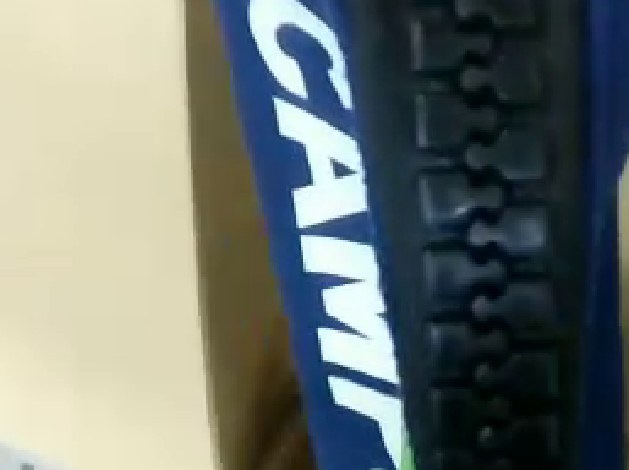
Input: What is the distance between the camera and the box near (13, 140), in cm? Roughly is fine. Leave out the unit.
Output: 24
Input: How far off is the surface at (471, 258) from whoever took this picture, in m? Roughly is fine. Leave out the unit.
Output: 0.09
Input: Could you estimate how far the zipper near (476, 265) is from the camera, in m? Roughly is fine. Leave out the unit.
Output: 0.09
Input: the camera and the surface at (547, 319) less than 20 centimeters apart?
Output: Yes
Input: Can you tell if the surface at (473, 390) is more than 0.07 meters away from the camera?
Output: Yes
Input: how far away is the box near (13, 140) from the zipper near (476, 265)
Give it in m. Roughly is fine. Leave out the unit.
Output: 0.19
